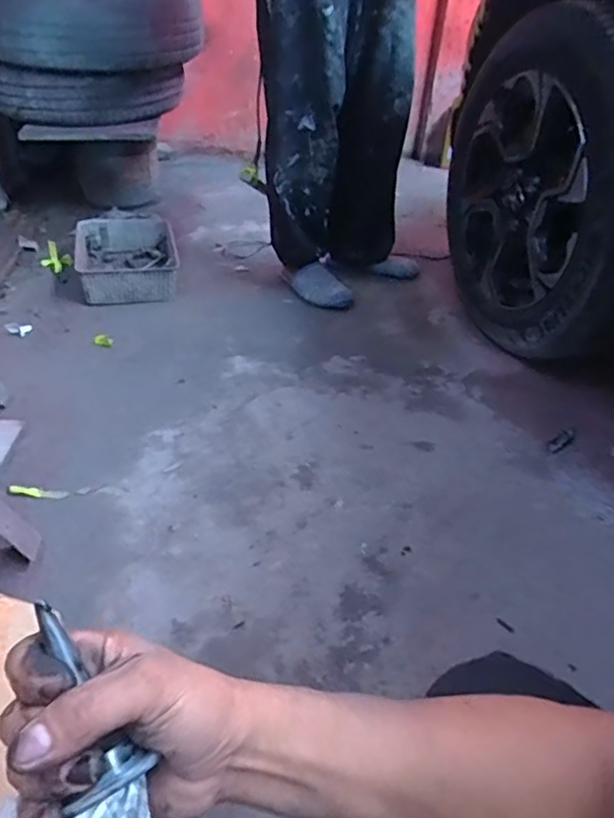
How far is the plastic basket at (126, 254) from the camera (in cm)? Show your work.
Edge pixels: (73, 258), (178, 258)
True span: about 29.9 cm
Span in pixels = 178 - 73 = 105 px
Focal length: about 600 px
Depth = focal length * true span / span in pixels = 600 * 29.9 / 105 = 170.9 cm
